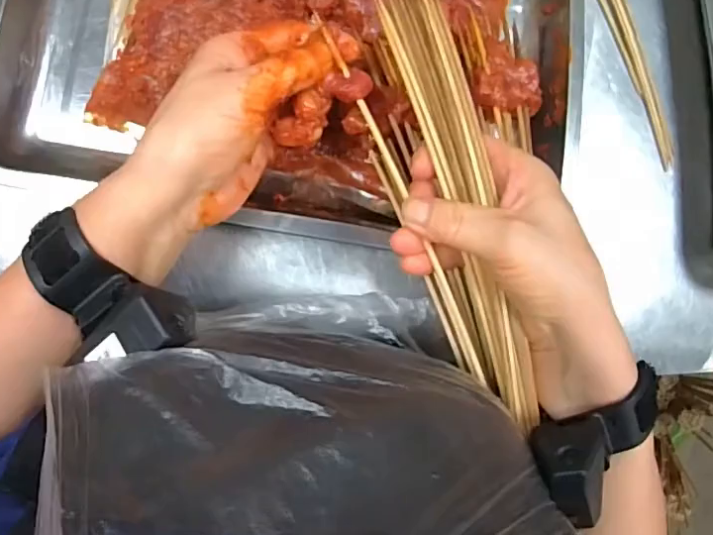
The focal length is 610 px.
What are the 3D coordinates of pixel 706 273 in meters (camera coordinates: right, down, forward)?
(0.281, 0.013, 0.428)

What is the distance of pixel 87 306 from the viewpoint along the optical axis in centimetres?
26.3

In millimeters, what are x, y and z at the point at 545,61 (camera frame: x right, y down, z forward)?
(132, -132, 382)

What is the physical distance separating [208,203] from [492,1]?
0.250 m

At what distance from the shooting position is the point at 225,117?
253 mm

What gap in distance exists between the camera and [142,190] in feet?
0.832

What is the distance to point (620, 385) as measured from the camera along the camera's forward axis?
28.2cm

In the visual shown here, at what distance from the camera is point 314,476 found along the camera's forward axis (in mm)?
204

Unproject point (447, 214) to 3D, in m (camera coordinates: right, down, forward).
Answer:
(0.043, -0.024, 0.281)

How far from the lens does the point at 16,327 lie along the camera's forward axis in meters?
0.259

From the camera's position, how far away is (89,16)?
0.375 m

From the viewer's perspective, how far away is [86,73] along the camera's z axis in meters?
0.380

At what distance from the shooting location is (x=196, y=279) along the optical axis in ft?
1.272

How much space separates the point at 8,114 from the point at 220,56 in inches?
6.93
